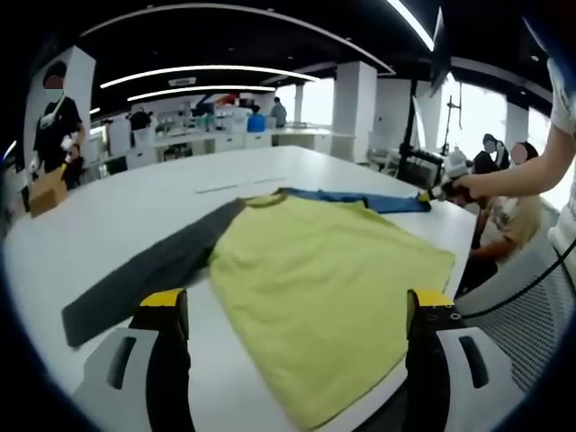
Camera distance of the blue sleeve at 378,200, in meters? Answer: 0.492
Guess how far the grey sleeve at 144,278 is from the lens. Report lengths in meters. Answer: 0.194
Which is the far one, the white table at 135,207 or the spot at 175,285? Answer: white table at 135,207
Range to the spot at 393,73, in meters? Answer: 3.472
Which is at less depth: the spot at 414,94 or the spot at 427,282? Answer: spot at 427,282
